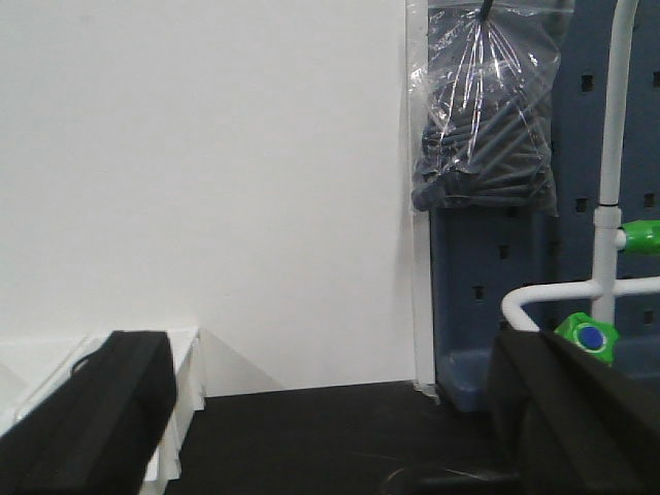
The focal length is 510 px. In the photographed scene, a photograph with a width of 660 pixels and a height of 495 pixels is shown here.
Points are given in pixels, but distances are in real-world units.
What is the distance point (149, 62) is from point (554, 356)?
65.5 centimetres

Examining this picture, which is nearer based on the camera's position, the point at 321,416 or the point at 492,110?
the point at 492,110

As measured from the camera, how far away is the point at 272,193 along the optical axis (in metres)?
0.693

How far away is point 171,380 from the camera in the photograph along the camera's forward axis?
113 mm

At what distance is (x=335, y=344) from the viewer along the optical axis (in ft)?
2.462

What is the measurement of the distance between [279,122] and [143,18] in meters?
0.206

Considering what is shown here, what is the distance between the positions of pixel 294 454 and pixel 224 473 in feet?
0.275

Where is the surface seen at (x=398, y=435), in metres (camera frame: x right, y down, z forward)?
(0.083, 0.253, 0.642)

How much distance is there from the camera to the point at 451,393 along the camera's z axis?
0.680 metres

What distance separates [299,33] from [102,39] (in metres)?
0.243

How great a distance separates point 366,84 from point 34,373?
2.018 feet

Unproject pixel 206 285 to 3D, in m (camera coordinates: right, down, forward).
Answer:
(-0.176, 0.073, 0.721)

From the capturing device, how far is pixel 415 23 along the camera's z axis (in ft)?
2.092

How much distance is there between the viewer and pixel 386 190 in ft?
2.292

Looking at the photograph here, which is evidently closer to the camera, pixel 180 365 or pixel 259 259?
pixel 180 365

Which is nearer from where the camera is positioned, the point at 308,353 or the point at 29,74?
the point at 29,74

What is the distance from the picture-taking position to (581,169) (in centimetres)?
67.3

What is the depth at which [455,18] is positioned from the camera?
2.032 feet

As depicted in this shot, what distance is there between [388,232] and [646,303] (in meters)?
0.374

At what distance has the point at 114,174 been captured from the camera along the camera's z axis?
0.679m

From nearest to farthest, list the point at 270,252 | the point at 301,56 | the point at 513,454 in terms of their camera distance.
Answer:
the point at 513,454 → the point at 301,56 → the point at 270,252

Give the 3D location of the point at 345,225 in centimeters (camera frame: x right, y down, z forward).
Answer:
(2.0, -1.1, 70.8)

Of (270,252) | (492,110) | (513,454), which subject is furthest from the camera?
(270,252)
